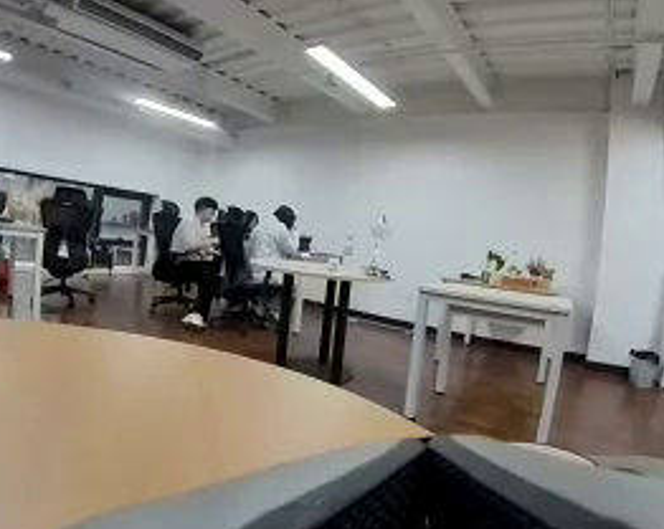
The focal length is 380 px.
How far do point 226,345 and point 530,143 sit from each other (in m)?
3.264

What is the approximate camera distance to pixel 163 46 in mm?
3130

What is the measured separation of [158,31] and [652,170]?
4.602 metres

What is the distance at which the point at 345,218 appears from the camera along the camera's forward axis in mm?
4297

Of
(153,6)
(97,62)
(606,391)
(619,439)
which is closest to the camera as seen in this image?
(619,439)

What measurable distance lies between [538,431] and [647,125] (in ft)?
9.881

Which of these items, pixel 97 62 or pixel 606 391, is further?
pixel 97 62

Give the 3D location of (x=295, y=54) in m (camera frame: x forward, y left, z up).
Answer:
(3.360, 0.396, 1.967)

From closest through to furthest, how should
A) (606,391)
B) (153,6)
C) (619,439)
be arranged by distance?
(619,439), (606,391), (153,6)

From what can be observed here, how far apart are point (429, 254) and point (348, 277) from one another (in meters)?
1.992

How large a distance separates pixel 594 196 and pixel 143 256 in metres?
5.333

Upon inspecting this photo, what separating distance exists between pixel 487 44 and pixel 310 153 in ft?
7.891

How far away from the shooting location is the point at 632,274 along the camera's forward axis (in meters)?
2.727

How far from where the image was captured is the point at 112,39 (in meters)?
2.979

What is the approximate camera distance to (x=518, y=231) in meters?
3.378

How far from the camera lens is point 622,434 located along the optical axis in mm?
1632

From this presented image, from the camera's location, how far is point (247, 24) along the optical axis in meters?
2.916

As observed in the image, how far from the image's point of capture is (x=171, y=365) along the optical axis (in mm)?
510

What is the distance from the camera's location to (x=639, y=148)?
2.663m

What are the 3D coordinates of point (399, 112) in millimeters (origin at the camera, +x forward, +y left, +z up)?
(4004, -708, 1691)

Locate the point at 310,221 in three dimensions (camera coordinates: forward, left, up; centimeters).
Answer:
(452.1, 25.7, 50.7)

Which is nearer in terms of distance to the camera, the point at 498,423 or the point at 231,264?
the point at 498,423
